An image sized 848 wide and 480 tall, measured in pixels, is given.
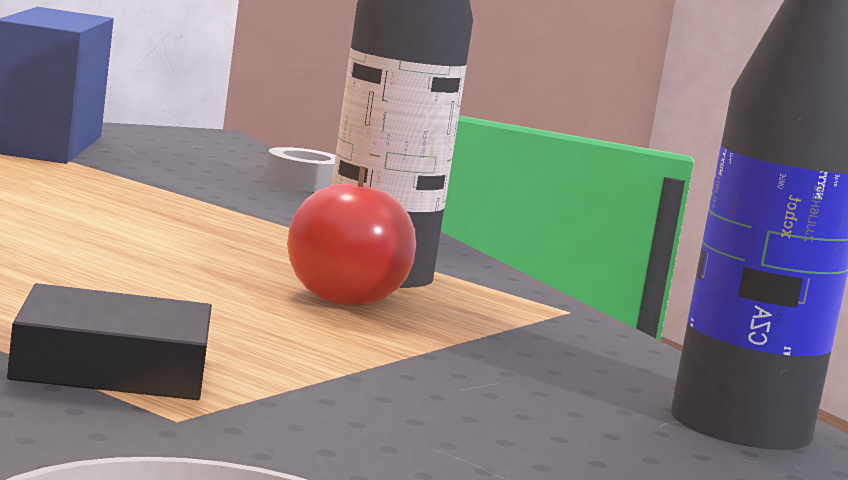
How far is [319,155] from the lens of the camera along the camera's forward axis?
1065mm

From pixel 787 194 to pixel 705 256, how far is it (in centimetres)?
4.7

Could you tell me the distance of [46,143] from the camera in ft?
3.273

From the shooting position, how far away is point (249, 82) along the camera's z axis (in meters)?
3.874

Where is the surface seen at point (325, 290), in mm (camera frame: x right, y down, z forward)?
(-46, 24, 752)

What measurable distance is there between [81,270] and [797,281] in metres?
0.335

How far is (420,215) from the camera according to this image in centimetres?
81.3

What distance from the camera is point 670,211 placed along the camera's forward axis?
2061 mm

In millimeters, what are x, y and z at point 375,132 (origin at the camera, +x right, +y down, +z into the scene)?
(-24, -54, 800)

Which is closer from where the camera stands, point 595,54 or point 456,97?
point 456,97

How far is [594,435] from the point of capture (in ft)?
2.073

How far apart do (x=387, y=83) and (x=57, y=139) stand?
29.3 cm

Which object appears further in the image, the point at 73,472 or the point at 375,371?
the point at 375,371

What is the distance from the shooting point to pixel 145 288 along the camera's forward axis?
744 mm

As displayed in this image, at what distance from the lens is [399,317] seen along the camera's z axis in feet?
2.497

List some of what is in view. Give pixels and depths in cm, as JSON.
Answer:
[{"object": "block", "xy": [52, 82], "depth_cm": 98.9}, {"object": "box", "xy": [110, 341], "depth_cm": 59.2}]

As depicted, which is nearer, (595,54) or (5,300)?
(5,300)

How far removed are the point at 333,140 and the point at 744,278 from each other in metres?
3.439
